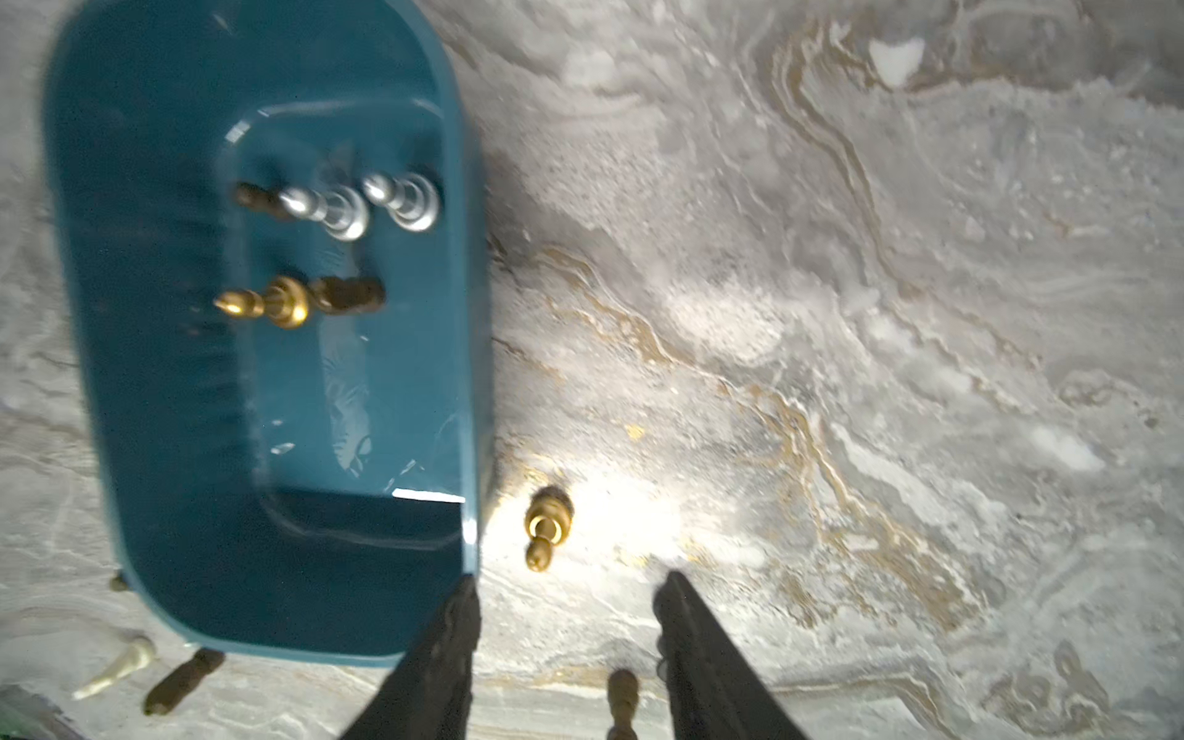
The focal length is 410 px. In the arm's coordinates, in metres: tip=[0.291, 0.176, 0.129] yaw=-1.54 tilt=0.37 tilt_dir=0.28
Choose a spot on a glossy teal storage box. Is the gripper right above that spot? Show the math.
Glossy teal storage box: pixel (298, 453)
Where the gripper would land: (599, 441)
Offset right in the picture ≈ -0.167 m
Offset up in the picture ≈ -0.012 m
Picture right, in the arm's axes = (cos(yaw), sin(yaw)) = (cos(-1.54), sin(-1.54)) = (0.031, -1.000)
Picture up, in the arm's axes = (-sin(yaw), cos(yaw)) = (1.000, 0.031)
Move = offset right * picture right + offset up * picture up = -0.167 * (0.031, -1.000) + (-0.012) * (1.000, 0.031) = (-0.017, 0.167) m
Goal = tip + move = (0.291, 0.176) + (-0.017, 0.167) = (0.274, 0.343) m
Length of the move = sqrt((-0.017)^2 + 0.167^2) = 0.168 m
Lined up (within 0.02 m)? 0.168 >= 0.02, so no
